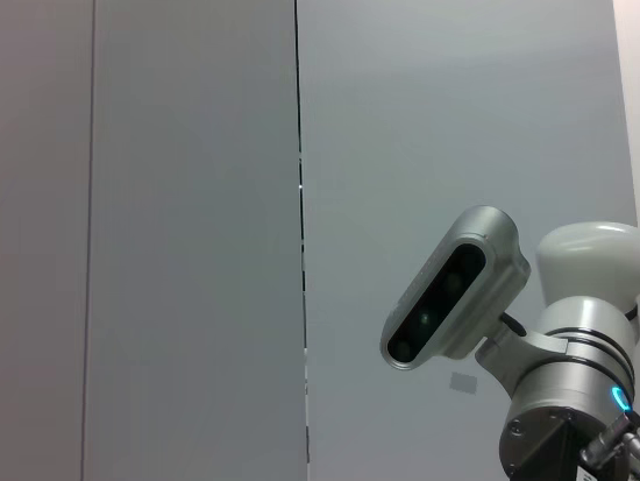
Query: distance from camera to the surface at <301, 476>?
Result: around 87.1 centimeters
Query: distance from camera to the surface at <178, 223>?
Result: around 69.0 centimeters
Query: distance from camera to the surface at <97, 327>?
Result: around 56.9 centimeters
